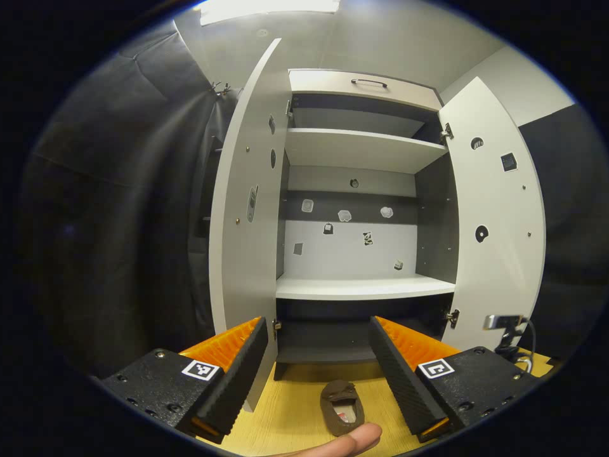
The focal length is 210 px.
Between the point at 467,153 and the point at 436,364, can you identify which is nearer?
the point at 436,364

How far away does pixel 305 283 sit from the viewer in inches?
20.62

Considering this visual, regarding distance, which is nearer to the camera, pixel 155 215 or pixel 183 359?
pixel 183 359

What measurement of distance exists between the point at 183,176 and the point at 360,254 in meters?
0.74

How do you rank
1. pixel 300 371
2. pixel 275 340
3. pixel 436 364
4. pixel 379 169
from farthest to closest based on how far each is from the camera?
1. pixel 379 169
2. pixel 300 371
3. pixel 275 340
4. pixel 436 364

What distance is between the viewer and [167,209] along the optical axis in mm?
586

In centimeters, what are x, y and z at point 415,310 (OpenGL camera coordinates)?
(38.6, -32.9, -58.2)

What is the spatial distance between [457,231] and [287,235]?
513mm

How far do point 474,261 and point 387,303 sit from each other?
1.245 ft

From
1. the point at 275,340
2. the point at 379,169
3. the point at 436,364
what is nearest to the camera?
the point at 436,364

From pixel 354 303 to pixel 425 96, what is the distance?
0.84m

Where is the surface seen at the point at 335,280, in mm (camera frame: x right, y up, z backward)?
(89, -174, -569)

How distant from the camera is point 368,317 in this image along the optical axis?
628mm

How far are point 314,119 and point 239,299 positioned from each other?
66.6 centimetres

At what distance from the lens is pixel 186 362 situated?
0.208ft

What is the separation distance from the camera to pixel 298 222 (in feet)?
2.19

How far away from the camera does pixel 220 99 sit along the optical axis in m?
0.82

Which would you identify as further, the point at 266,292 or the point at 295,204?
the point at 295,204

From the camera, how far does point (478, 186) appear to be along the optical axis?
1.063 feet

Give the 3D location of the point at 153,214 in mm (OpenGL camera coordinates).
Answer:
(-481, 51, -515)

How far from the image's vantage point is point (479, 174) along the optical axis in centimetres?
31.5

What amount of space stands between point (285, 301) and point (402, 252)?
1.478ft

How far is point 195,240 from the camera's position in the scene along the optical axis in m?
0.73
